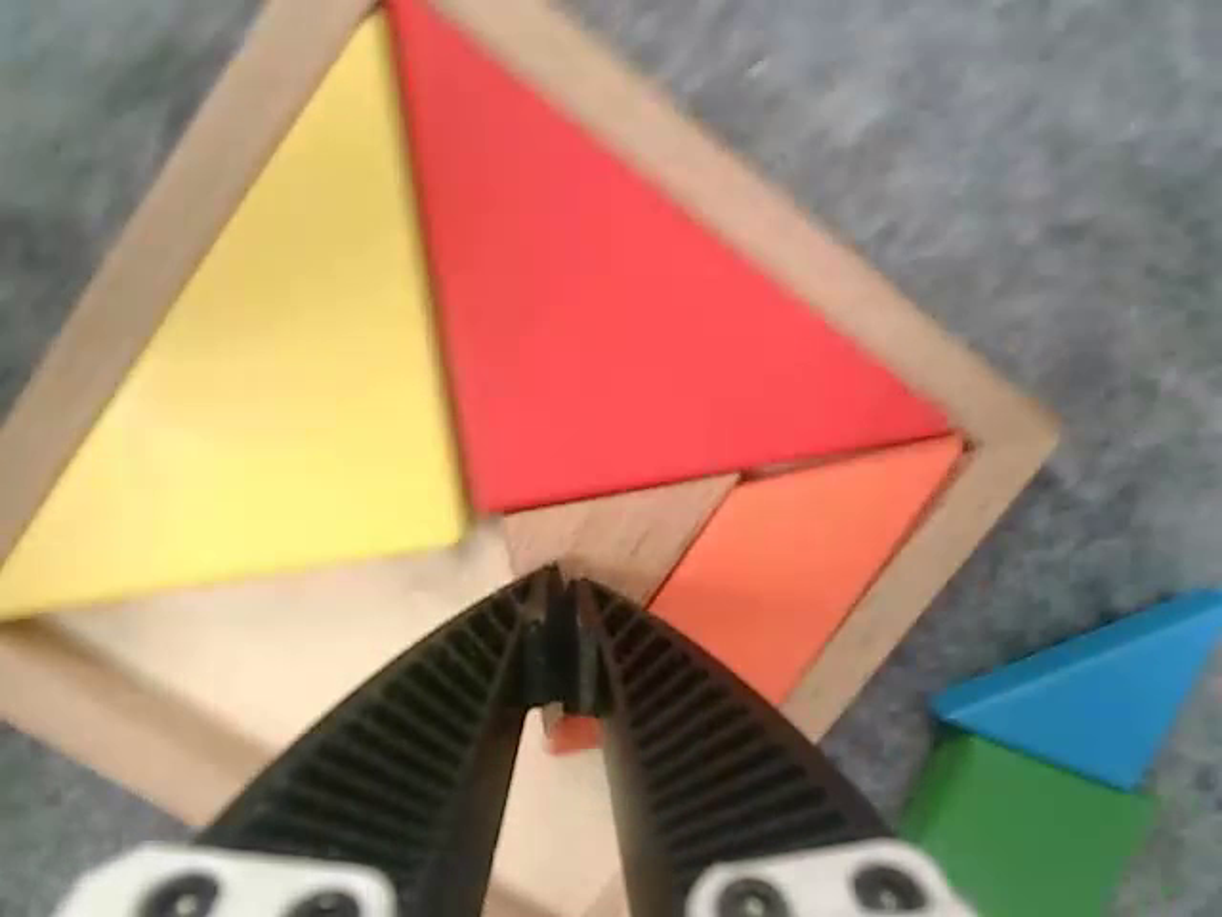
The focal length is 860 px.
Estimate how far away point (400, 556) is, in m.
0.13
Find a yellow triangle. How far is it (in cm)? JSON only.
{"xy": [287, 383], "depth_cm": 11.5}
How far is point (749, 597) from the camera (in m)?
0.12
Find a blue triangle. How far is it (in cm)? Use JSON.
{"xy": [1098, 688], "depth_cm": 13.3}
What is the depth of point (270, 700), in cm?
13.1
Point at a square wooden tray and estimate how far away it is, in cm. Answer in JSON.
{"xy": [1003, 444], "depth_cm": 12.3}
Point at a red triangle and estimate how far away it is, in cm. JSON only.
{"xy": [611, 325], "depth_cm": 11.5}
